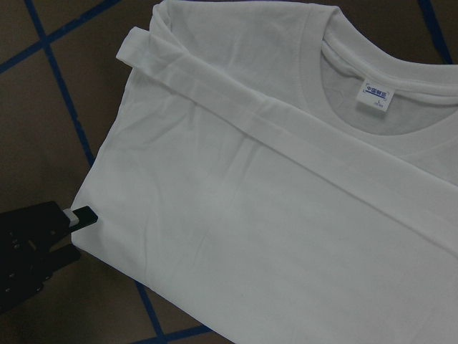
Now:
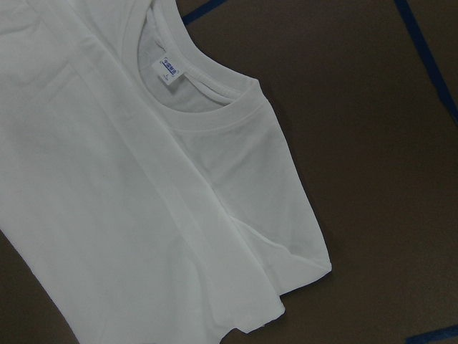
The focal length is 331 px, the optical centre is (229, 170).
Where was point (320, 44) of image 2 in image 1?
out of view
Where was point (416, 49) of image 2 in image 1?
out of view
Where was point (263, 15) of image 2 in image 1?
out of view
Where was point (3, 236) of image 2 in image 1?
out of view
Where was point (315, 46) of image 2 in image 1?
out of view
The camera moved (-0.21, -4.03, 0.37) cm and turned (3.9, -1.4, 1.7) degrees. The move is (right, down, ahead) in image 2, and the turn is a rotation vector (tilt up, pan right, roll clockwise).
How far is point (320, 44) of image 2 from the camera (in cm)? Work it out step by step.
Same point in image 1: out of view, so can't triangulate
Depth ≈ 32.7 cm
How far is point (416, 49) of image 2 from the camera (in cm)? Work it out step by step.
Same point in image 1: out of view, so can't triangulate
Depth ≈ 30.5 cm
